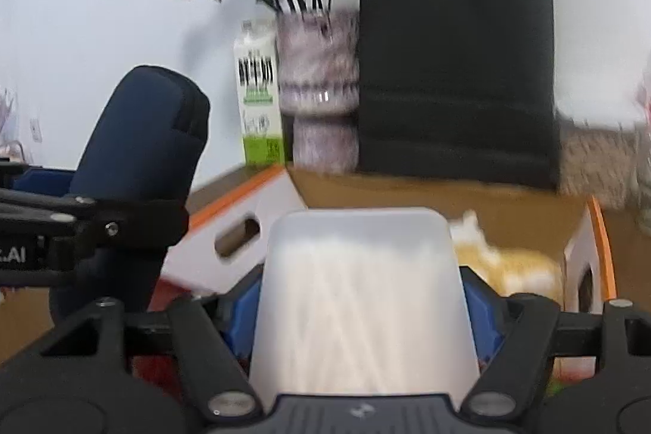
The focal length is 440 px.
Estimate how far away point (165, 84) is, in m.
0.161
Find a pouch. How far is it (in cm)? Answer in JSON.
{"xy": [149, 127], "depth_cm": 15.8}
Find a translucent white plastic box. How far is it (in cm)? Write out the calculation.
Pixel: (363, 276)
Edge pixels: (257, 310), (468, 305)
Apparent span = √((468 − 257)² + (310 − 305)²) = 211 px
Real span ≈ 5.5 cm
Depth = focal length × real span / apparent span = 440 × 5.5 / 211 = 11.5 cm
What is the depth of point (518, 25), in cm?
47.0
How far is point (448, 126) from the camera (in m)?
0.551
